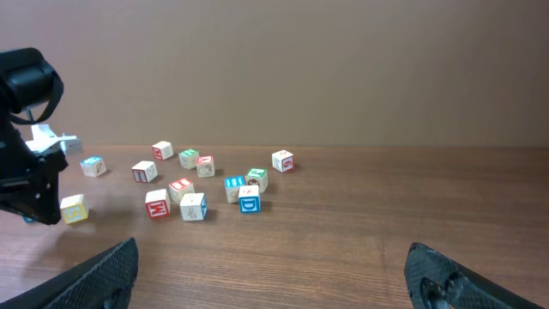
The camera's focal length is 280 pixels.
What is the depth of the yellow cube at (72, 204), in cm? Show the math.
Physical size: about 4.1 cm
Edges: (70, 195), (77, 221)
Size in pixels = sqrt((77 - 70)^2 + (221 - 195)^2) = 27 px
Distance from the camera = focal length * physical size / size in pixels = 280 * 4.1 / 27 = 42.5 cm
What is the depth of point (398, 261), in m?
0.316
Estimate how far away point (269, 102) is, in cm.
60.6
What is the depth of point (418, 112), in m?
0.568
